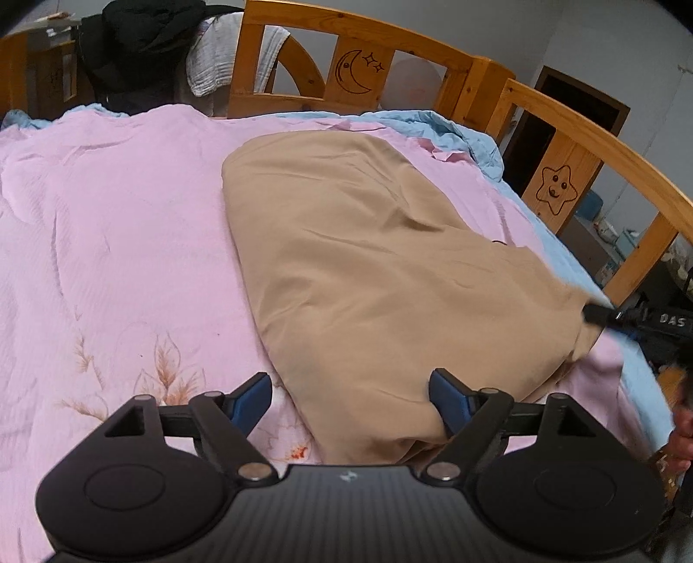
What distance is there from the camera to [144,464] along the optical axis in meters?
0.05

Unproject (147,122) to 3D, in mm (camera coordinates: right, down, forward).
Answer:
(-300, -263, 348)

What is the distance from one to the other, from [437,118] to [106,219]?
631mm

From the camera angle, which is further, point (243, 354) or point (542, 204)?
point (542, 204)

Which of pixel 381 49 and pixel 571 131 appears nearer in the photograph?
pixel 571 131

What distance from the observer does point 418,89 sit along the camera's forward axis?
1736 millimetres

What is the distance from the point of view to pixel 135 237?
0.23 meters

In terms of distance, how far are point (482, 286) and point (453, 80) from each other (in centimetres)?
61.7

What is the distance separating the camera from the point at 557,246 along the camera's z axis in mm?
461

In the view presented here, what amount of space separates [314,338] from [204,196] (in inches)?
8.71

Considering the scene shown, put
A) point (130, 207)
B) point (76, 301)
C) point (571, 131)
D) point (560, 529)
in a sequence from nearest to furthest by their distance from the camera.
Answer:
point (560, 529)
point (76, 301)
point (130, 207)
point (571, 131)

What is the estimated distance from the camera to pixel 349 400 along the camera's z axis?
0.14 metres

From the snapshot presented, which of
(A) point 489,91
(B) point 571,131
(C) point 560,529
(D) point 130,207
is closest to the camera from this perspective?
(C) point 560,529

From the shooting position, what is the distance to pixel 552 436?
63mm

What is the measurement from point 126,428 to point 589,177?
0.65 metres

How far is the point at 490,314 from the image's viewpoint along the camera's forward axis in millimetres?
184

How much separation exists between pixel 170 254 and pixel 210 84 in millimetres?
770

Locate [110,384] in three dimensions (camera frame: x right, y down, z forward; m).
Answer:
(-0.139, 0.049, 0.142)

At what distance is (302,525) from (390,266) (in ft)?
0.53

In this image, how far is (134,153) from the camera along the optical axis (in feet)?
0.98

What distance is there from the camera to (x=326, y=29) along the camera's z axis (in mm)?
425

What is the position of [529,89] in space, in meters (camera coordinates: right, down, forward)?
(0.374, -0.440, 0.484)

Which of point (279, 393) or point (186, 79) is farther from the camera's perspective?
point (186, 79)
